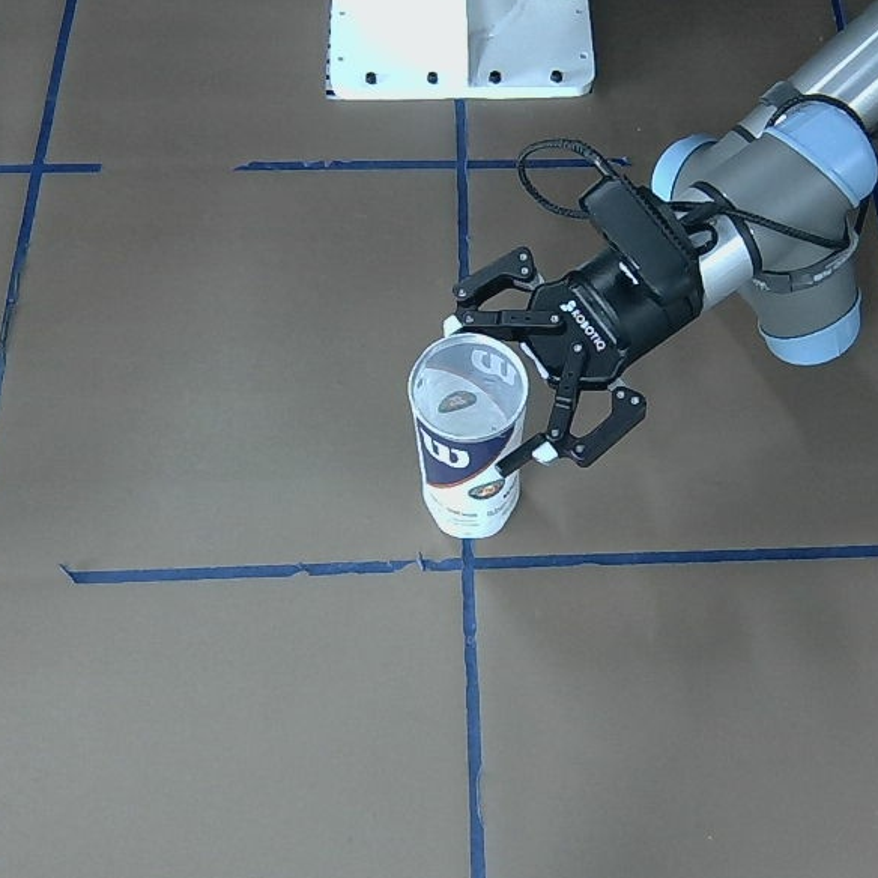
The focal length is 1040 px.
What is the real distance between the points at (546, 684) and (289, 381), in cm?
33.8
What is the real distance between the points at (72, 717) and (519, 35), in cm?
74.7
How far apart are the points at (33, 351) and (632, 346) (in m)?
0.54
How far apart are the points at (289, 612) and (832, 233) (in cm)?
49.2
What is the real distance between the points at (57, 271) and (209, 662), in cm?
38.9
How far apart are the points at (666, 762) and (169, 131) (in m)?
0.74
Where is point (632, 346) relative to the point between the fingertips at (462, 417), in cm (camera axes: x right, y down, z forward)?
11.1, -4.5, -1.6
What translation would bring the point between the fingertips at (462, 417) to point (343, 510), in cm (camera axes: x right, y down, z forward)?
-10.9, 7.3, 16.0
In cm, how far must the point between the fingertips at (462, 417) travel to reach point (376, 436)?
20.8
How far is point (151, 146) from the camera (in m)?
0.99
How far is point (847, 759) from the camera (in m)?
0.78
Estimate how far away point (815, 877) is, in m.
0.75
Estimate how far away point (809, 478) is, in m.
0.88
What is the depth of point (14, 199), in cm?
96.2
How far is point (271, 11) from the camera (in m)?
1.07
